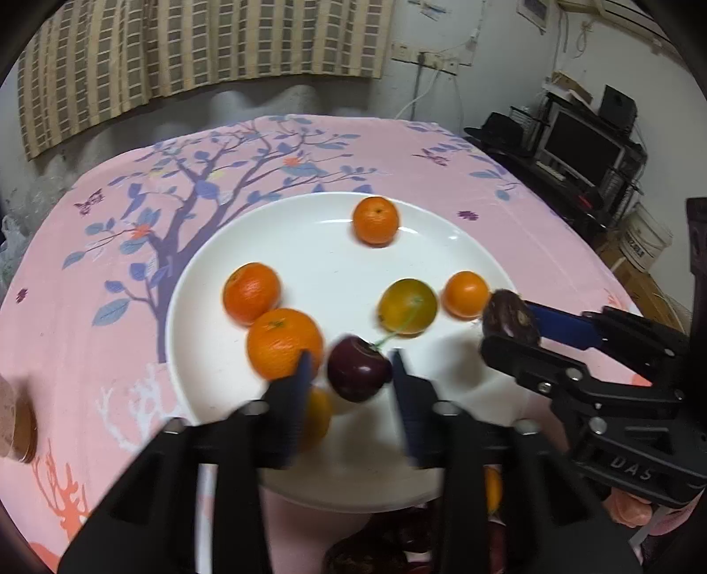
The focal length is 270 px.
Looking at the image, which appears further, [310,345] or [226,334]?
[226,334]

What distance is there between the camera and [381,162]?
1.304 feet

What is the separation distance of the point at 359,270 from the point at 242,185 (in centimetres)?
20.2

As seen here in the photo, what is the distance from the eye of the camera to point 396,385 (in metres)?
0.093

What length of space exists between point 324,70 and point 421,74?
0.486 m

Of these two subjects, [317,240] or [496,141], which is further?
[496,141]

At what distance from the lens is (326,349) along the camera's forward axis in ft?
0.582

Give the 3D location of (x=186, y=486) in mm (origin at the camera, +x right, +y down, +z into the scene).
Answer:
(-44, 53, 49)

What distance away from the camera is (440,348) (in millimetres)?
186

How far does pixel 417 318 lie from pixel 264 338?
0.096 metres

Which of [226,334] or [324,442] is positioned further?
[226,334]

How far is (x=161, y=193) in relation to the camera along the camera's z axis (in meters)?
0.285

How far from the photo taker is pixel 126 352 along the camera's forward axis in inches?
6.05

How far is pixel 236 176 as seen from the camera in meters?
0.322

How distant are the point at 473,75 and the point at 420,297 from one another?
134.1 centimetres

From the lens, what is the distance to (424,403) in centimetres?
8.2

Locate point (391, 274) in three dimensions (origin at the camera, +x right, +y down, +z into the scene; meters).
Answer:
(0.036, -0.014, 0.229)
